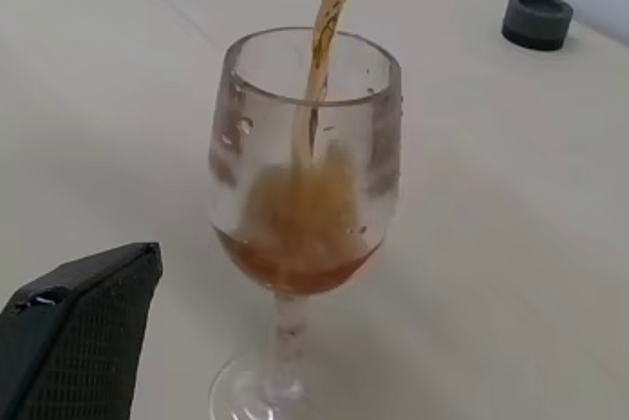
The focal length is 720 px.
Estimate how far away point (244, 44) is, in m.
0.228
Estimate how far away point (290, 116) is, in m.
0.214
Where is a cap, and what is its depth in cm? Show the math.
Pixel: (537, 24)
Edges: (507, 13), (568, 30)
Span in pixels = √((568 − 507)² + (30 − 13)²) = 63 px
Real span ≈ 5.8 cm
Distance = focal length × real span ÷ span in pixels = 720 × 5.8 ÷ 63 = 66.3 cm
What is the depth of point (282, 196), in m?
0.231
